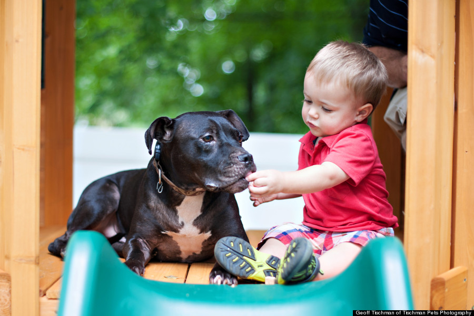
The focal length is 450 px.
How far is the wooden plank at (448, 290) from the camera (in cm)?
228.9
